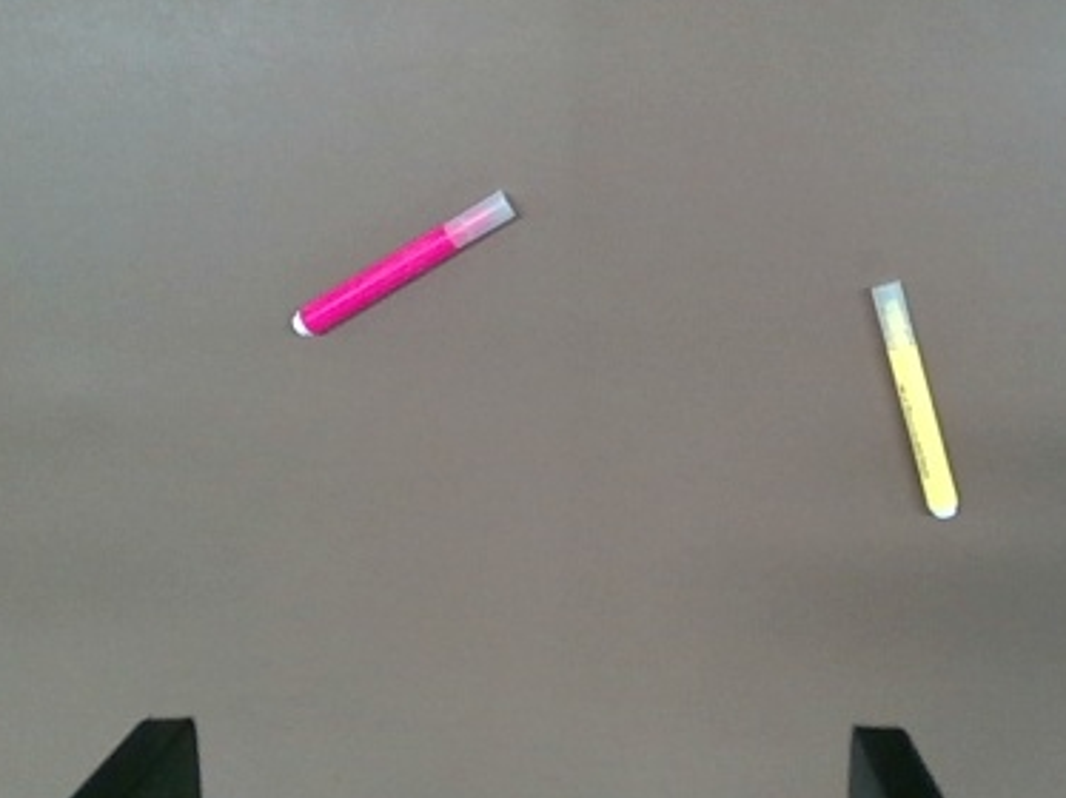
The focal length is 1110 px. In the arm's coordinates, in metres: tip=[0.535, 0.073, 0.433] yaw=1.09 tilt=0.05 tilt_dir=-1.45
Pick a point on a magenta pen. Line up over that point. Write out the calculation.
Magenta pen: pixel (491, 215)
Spot straight below the gripper: (611, 344)
Error right in the image ~ -0.063 m
Error up in the image ~ 0.071 m
Image right, in the arm's axes = (cos(yaw), sin(yaw)) = (cos(1.09), sin(1.09)) = (0.462, 0.887)
Image up, in the arm's axes = (-sin(yaw), cos(yaw)) = (-0.887, 0.462)
Move = error right * image right + error up * image up = -0.063 * (0.462, 0.887) + 0.071 * (-0.887, 0.462) = (-0.092, -0.023) m
New position = tip + move = (0.535, 0.073) + (-0.092, -0.023) = (0.443, 0.050) m
Distance to move = sqrt((-0.092)**2 + (-0.023)**2) = 0.095 m
Lined up to begin with (within 0.02 m)? 0.095 >= 0.02, so no
